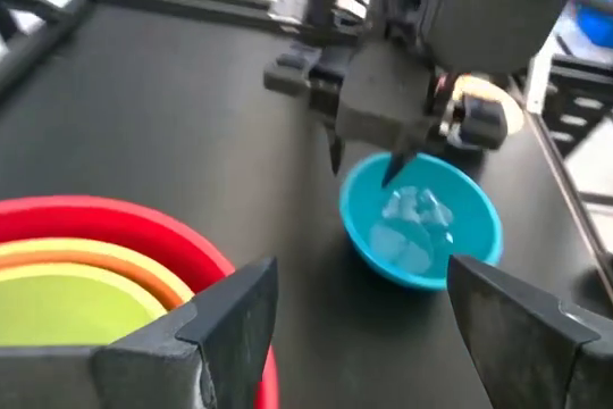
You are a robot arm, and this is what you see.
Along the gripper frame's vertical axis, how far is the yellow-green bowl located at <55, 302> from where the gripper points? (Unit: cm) It's 7.3 cm down.
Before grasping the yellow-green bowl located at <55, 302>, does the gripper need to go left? Yes
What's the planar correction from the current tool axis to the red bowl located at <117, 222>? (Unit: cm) The gripper should go 15.0 cm left and 3.5 cm down.
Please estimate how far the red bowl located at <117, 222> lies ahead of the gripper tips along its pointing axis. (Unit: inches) 4.9 in from the fingertips.
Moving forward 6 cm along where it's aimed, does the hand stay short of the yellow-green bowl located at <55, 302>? Yes
